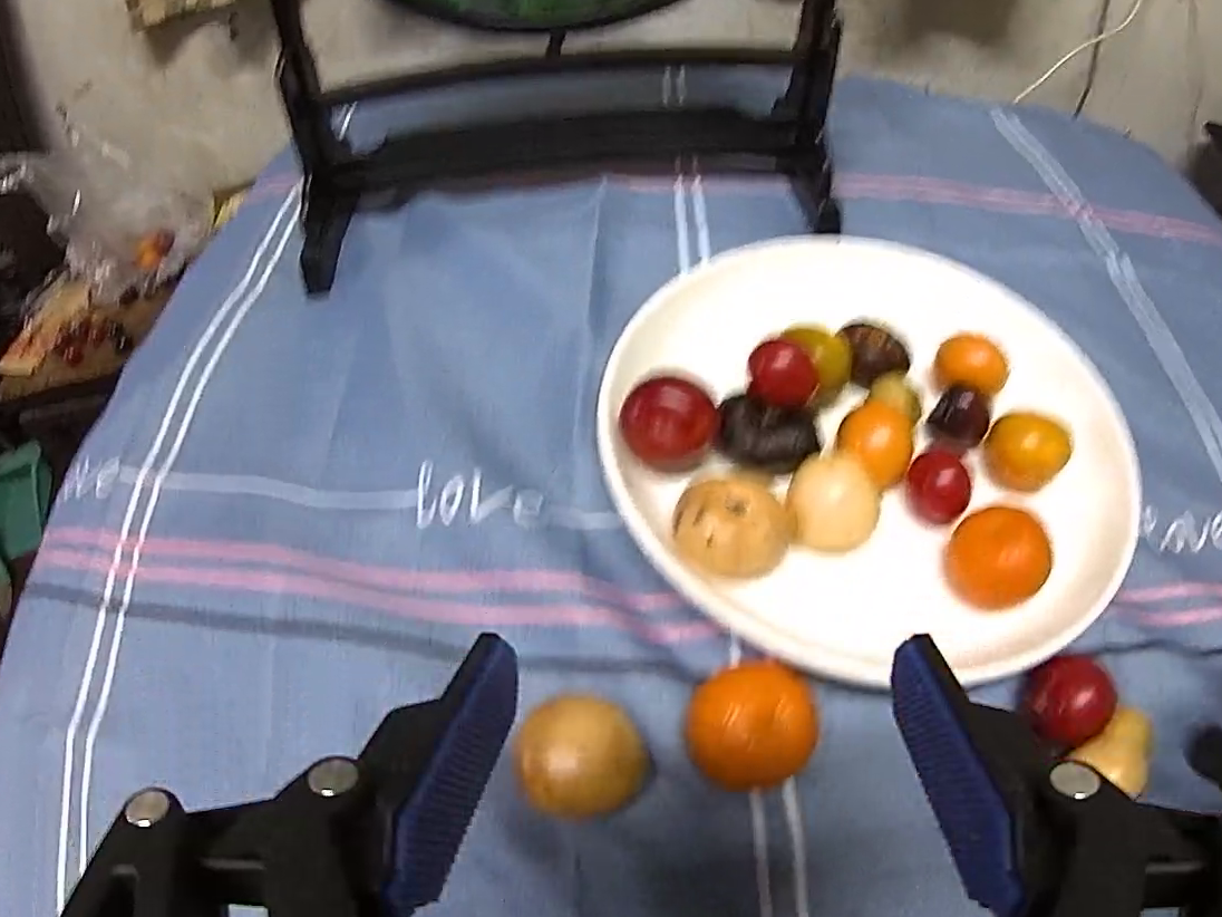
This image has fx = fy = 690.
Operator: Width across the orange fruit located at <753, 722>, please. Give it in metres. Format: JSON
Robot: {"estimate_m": 0.046}
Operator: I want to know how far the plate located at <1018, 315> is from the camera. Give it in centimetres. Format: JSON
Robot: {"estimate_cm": 34.7}
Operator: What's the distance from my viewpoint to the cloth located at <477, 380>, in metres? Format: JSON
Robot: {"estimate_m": 0.334}
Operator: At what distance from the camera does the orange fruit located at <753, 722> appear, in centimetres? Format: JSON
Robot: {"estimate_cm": 21.2}
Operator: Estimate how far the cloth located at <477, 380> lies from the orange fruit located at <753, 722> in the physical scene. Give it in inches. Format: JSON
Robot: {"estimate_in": 8.6}
